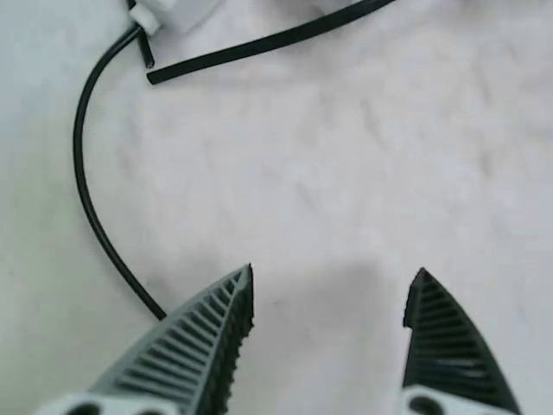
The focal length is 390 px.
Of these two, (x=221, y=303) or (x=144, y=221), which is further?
(x=144, y=221)

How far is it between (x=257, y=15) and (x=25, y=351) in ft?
0.510

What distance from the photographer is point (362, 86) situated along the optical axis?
0.144 metres

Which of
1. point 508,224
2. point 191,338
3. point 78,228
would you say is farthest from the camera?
point 78,228

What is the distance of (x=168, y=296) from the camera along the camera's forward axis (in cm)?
14.1

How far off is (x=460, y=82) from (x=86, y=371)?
0.169 metres

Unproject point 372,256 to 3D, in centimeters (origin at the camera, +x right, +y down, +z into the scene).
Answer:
(3.3, 1.6, 13.4)

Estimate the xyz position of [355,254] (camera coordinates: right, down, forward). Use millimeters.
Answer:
(28, 16, 135)

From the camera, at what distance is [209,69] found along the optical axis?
0.154 m

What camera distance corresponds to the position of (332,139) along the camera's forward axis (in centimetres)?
14.2

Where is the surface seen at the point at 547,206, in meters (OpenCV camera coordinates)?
(0.089, -0.001, 0.128)

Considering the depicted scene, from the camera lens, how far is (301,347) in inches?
5.20

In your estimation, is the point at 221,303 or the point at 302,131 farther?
the point at 302,131

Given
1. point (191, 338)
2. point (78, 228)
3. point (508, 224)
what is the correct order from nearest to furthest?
point (191, 338) < point (508, 224) < point (78, 228)

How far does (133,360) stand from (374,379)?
79 millimetres

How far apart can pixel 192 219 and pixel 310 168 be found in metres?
0.048

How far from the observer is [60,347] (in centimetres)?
14.4

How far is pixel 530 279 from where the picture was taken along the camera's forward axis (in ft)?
0.411

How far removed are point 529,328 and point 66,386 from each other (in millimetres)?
158

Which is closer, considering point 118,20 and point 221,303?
point 221,303

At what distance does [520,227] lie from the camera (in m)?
0.128

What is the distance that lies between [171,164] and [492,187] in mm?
115

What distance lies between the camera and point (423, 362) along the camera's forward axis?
89 millimetres
